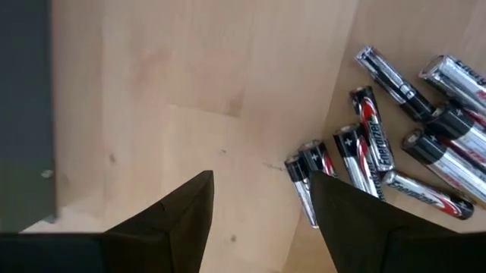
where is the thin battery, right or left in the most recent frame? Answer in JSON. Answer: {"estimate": "right"}
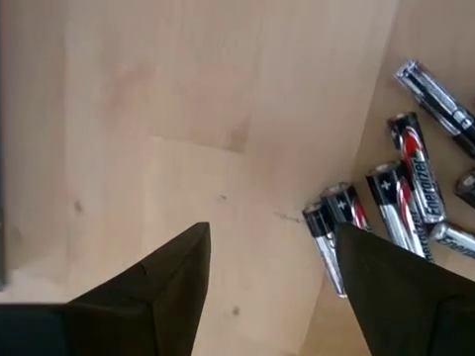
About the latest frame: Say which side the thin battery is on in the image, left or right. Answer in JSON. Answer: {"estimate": "right"}
